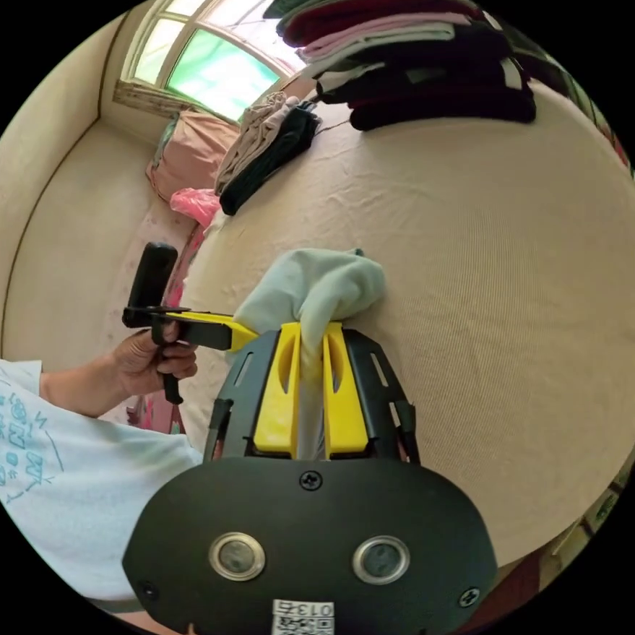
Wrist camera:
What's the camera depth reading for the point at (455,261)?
The depth is 15.3 cm.
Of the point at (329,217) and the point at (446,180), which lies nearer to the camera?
It looks like the point at (446,180) is nearer.
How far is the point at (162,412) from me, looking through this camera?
I'd estimate 89.2 cm.
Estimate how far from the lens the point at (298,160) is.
Its depth is about 44.5 cm.
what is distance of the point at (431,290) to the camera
I'd estimate 16.2 cm.
